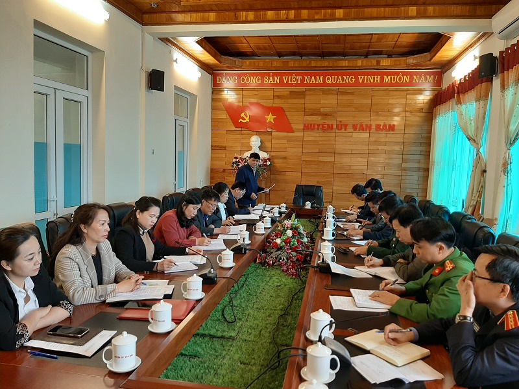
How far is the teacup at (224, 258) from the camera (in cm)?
299.0
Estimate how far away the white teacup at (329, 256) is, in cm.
284.2
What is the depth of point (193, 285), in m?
2.067
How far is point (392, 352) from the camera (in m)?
1.594
